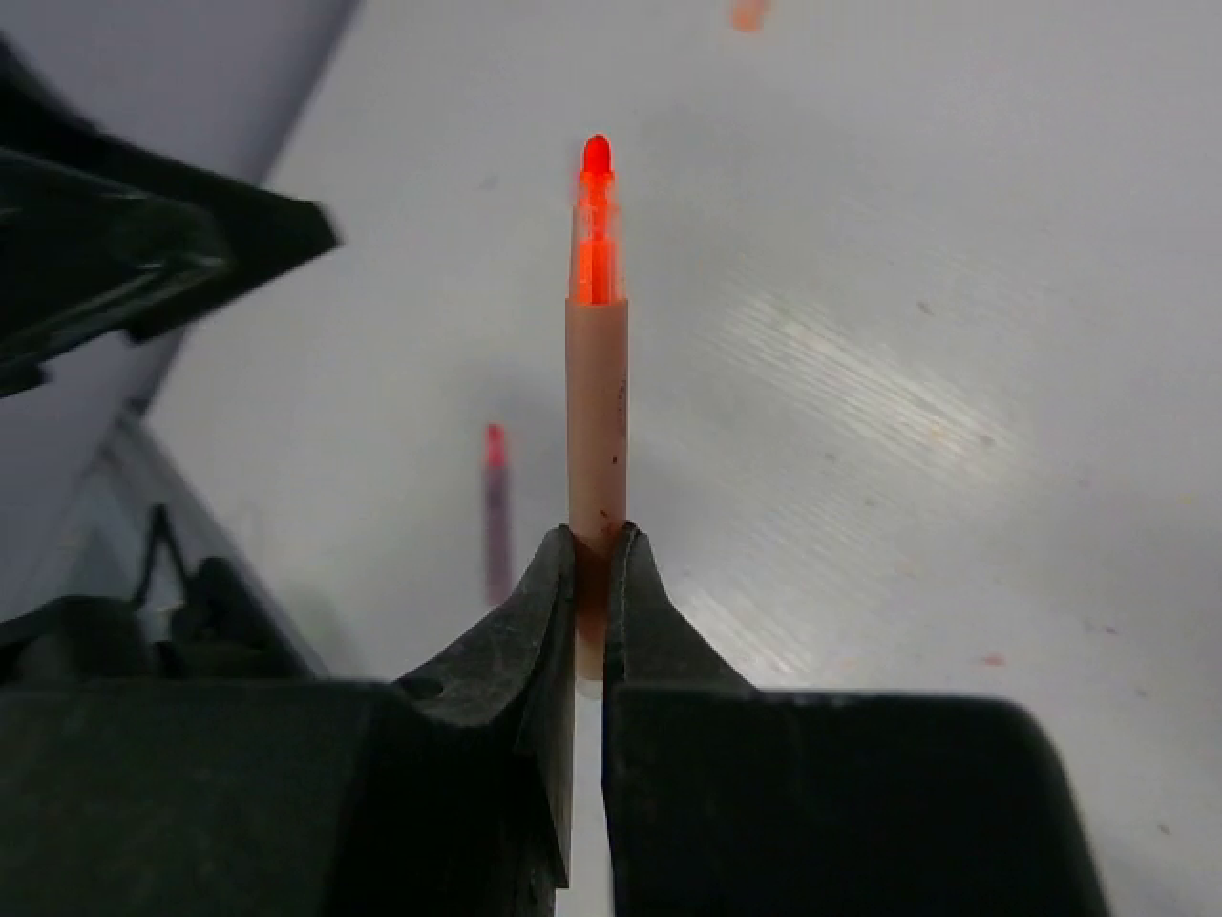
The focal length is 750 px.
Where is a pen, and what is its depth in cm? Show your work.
Location: (596, 310)
Opposite edges: (568, 407), (627, 407)
Size in the image = 627 - 568 = 59 px
Physical size ≈ 1.0 cm
Distance = focal length * physical size / size in the image = 750 * 1.0 / 59 = 12.7 cm
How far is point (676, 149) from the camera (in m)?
0.399
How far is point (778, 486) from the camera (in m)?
0.343
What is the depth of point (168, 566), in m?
0.558
